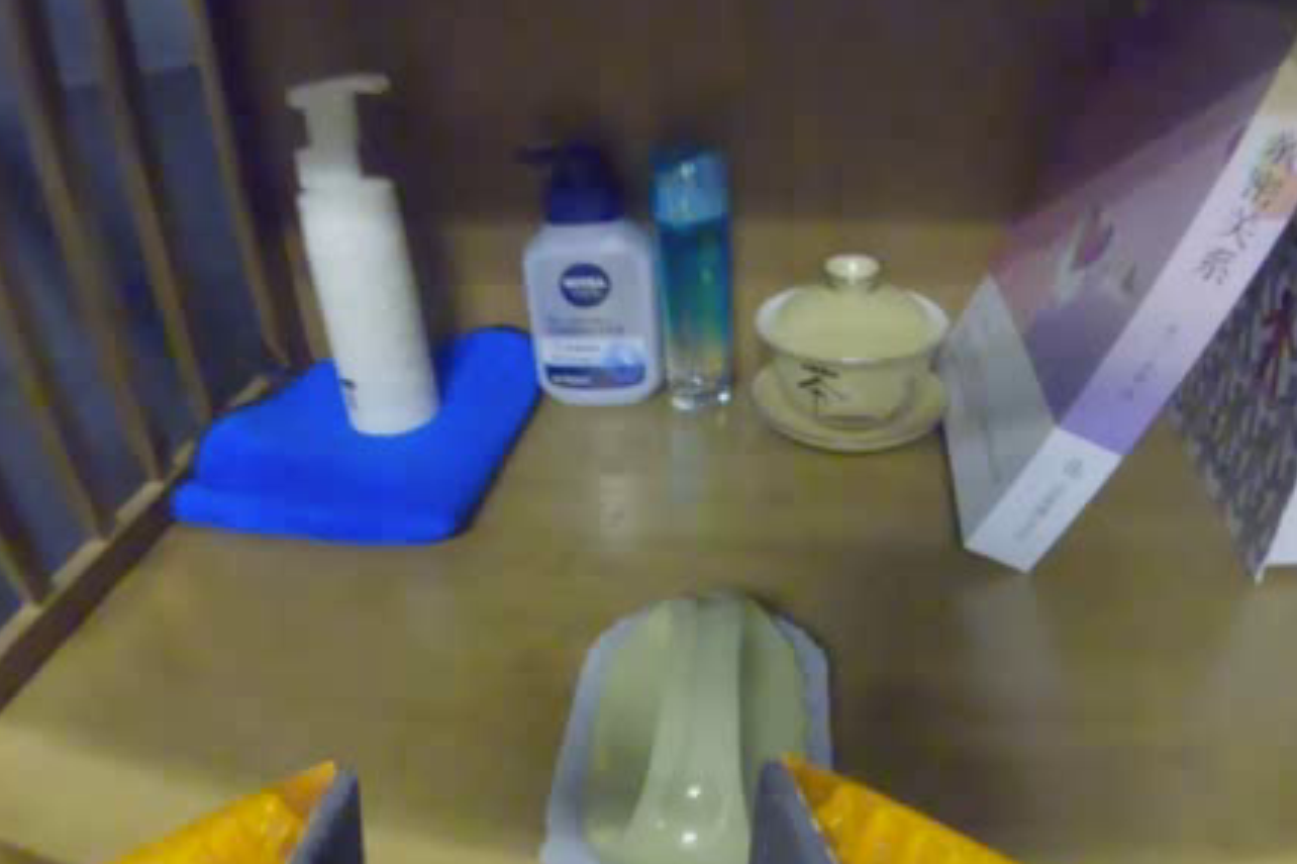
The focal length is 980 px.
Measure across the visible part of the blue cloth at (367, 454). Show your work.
Physical size ≈ 16.3 cm
Opposite edges: (174, 495), (524, 421)
Apparent size = √((524 - 174)² + (495 - 421)²) = 358 px
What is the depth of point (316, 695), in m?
0.306
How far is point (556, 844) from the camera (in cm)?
22.5
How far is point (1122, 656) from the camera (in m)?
0.277
